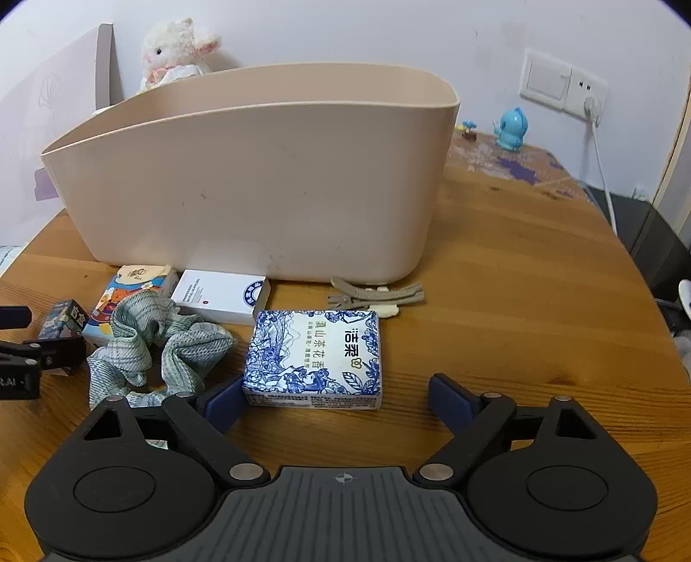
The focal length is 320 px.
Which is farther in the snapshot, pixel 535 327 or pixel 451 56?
pixel 451 56

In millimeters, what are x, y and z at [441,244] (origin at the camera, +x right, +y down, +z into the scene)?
(73, -45, 242)

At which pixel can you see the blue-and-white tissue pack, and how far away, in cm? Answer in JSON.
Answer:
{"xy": [315, 359], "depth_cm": 14.7}

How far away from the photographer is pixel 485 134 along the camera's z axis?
1.509ft

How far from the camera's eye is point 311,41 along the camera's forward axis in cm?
39.5

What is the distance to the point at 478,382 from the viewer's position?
16.3cm

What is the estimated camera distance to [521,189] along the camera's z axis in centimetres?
32.3

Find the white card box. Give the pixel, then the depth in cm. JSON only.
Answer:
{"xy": [220, 296], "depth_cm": 18.3}

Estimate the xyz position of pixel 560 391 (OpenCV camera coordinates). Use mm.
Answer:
(127, 53, 156)

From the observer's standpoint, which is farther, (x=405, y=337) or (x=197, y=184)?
(x=405, y=337)

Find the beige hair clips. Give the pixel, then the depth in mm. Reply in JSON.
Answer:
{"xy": [375, 296], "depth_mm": 193}

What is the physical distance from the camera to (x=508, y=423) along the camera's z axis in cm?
7.7

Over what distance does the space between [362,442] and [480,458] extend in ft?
0.288

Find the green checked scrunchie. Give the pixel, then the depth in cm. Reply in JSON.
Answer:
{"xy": [156, 341], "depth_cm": 14.6}

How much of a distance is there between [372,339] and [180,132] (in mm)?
131

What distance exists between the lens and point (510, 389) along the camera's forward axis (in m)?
0.159

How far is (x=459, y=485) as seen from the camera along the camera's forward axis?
56 millimetres

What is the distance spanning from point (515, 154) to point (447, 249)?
313 mm

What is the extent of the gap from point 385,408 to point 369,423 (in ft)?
0.038

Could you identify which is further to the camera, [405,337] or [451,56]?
[451,56]

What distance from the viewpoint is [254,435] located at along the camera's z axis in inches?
5.58
